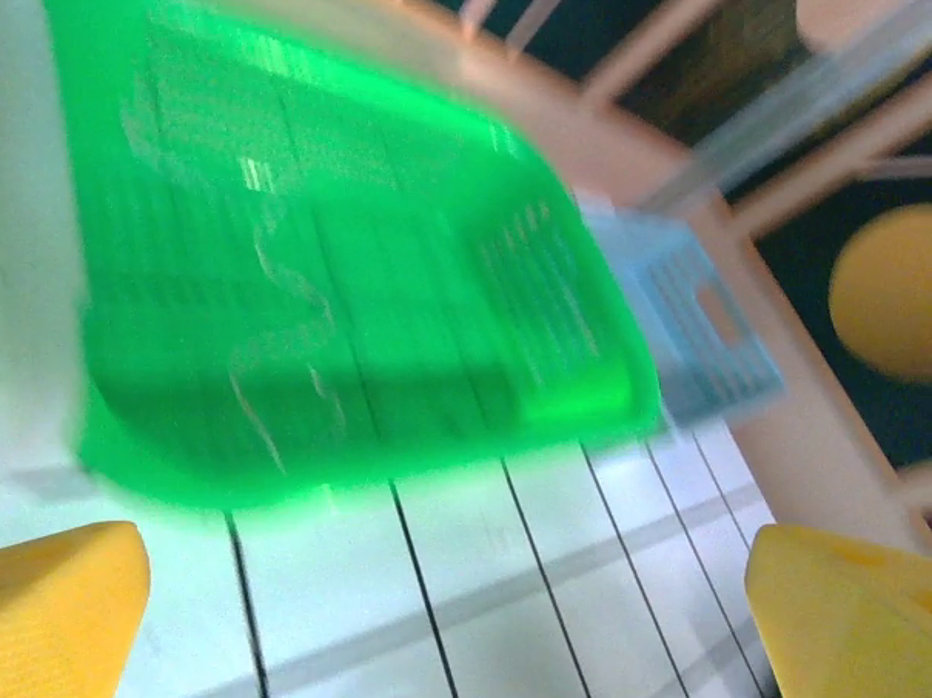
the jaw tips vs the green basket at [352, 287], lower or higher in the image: lower
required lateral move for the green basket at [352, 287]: left
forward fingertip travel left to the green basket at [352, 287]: 31.3 cm
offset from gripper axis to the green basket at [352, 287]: left: 6.0 cm, down: 8.3 cm
